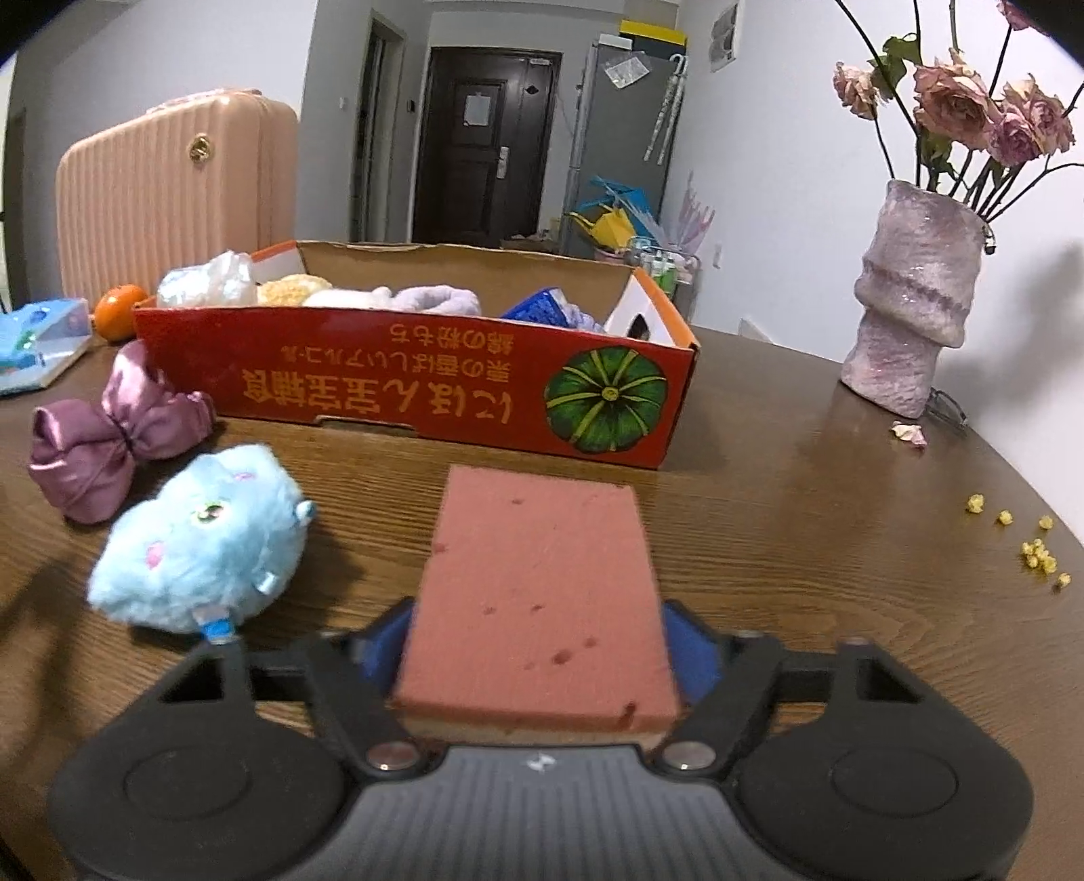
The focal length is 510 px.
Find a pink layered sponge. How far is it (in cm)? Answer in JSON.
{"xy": [536, 634], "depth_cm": 11.9}
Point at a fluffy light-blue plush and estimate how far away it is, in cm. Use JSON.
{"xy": [223, 530], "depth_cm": 13.0}
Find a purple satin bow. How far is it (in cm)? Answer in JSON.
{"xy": [114, 438], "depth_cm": 17.6}
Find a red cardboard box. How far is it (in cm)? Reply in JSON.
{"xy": [468, 380], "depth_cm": 23.8}
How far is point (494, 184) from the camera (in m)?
3.945
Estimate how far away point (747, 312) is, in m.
1.339
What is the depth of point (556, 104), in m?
3.470
